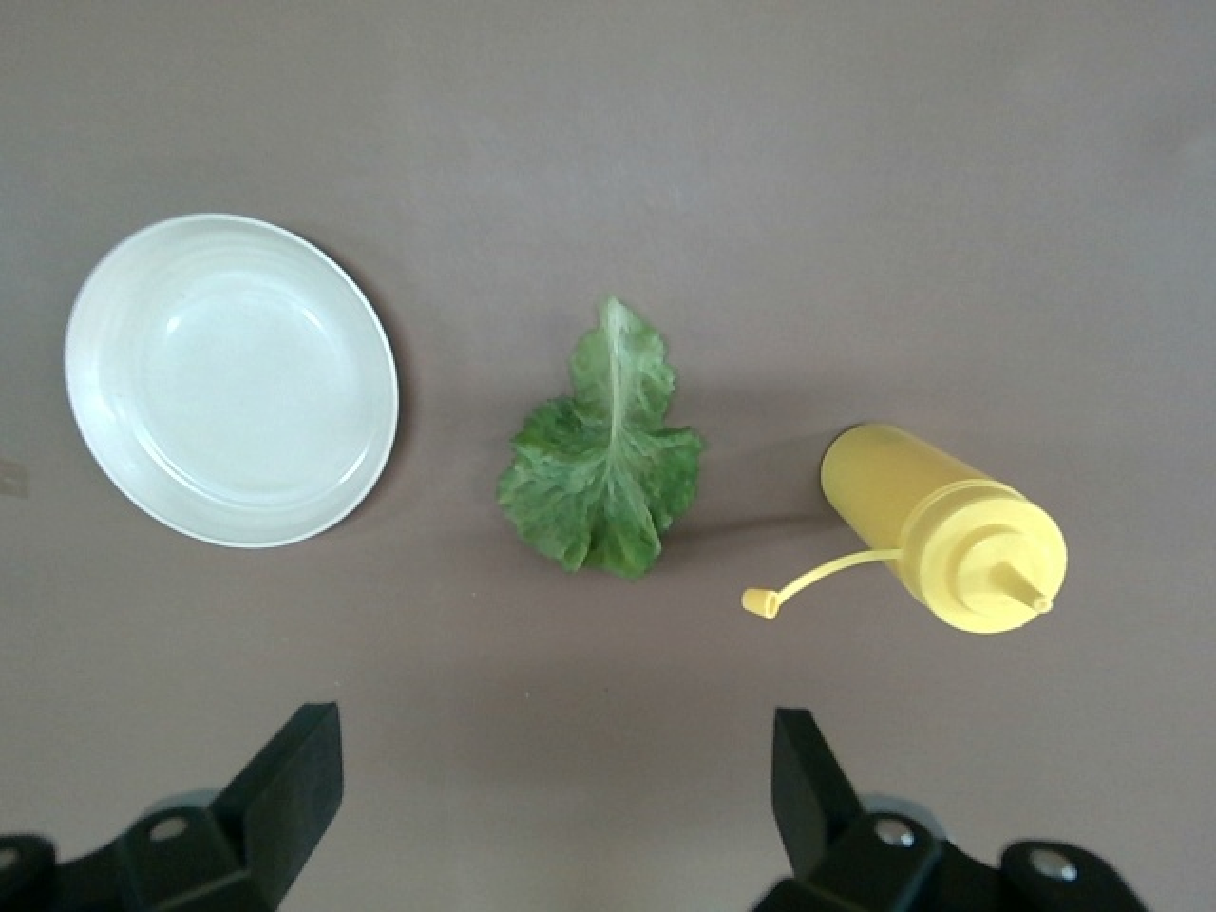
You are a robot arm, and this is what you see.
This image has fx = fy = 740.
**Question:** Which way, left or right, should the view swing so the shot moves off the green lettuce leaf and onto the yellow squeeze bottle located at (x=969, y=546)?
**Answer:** right

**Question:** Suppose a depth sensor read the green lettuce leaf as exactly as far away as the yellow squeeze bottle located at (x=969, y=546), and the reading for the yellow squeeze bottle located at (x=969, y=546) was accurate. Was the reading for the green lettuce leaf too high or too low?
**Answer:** too low

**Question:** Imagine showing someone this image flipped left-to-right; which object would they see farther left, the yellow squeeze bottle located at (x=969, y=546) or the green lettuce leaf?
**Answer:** the yellow squeeze bottle

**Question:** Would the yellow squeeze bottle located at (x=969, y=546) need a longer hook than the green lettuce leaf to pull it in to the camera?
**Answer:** no

